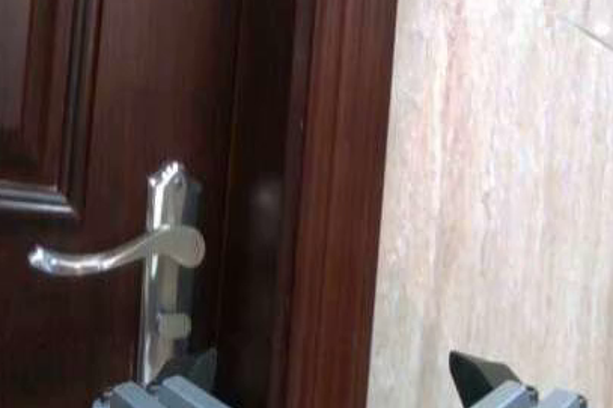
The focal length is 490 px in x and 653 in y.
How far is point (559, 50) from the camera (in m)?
0.529
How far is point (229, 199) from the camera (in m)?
0.427
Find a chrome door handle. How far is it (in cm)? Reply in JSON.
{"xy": [176, 241], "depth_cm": 37.2}
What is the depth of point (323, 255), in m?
0.363
